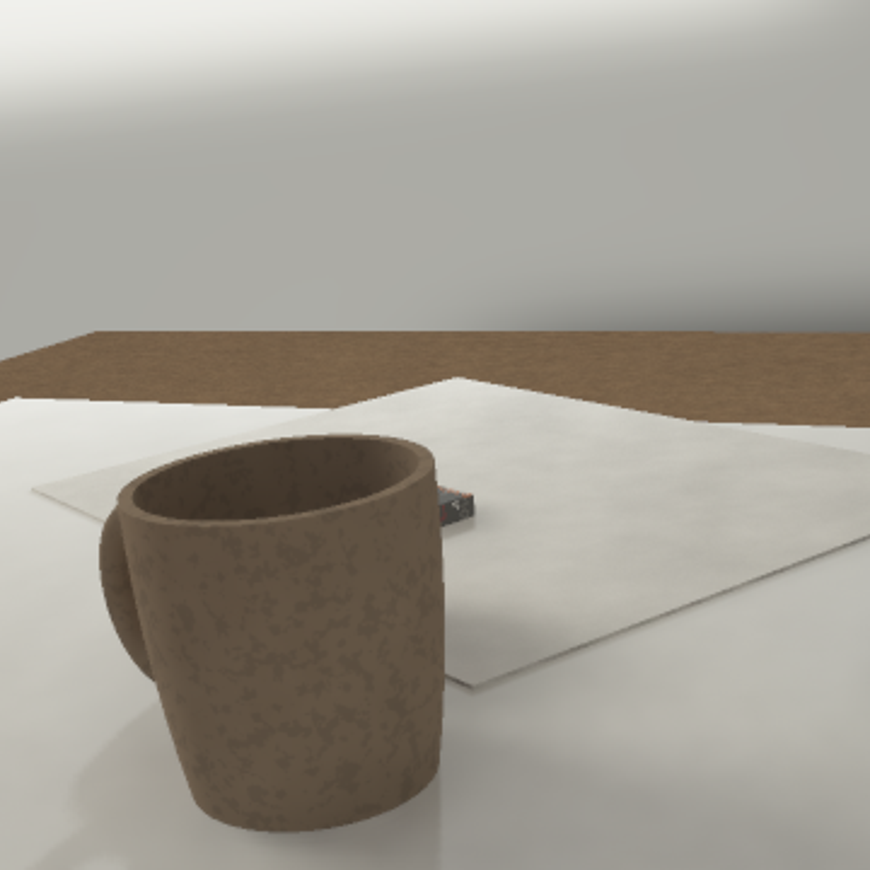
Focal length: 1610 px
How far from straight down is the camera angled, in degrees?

76°.

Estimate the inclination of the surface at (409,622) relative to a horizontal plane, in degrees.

86°.

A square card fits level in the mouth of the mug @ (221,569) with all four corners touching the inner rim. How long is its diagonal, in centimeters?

8.3 centimetres.

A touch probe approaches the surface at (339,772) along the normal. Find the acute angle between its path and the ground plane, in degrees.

8°.

